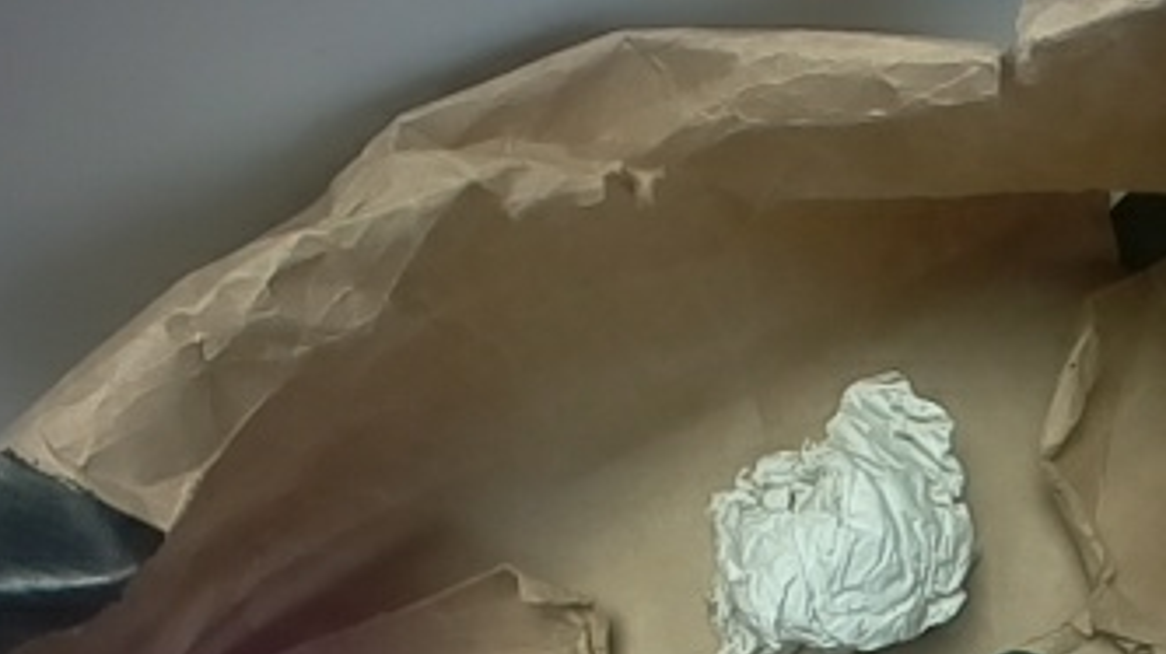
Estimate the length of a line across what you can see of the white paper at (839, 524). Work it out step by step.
True span: about 4.8 cm
Endpoints: (716, 545), (968, 503)
Apparent span = sqrt((968 - 716)^2 + (545 - 503)^2) = 255 px
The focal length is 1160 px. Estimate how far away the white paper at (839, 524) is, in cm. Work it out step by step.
Depth = focal length * true span / apparent span = 1160 * 4.8 / 255 = 21.8 cm
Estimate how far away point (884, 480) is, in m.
0.212
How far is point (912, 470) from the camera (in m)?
0.217
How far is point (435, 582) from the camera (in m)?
0.239
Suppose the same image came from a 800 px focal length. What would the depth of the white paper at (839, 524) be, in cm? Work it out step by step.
Depth = focal length * true span / apparent span = 800 * 4.8 / 255 = 15.1 cm
